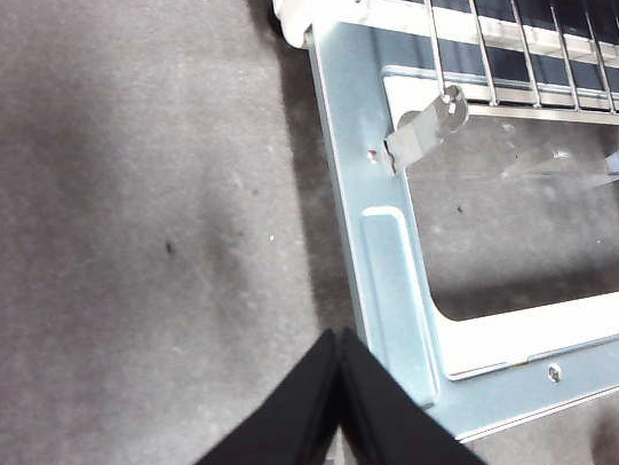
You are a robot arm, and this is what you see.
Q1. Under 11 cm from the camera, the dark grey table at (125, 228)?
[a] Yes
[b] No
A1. b

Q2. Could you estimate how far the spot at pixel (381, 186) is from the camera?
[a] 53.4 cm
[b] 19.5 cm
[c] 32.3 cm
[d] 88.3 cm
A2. b

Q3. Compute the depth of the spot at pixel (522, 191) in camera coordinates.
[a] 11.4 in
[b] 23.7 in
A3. a

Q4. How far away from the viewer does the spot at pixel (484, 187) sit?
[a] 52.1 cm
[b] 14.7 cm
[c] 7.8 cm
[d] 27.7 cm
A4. d

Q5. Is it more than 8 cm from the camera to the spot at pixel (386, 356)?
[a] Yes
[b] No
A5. a

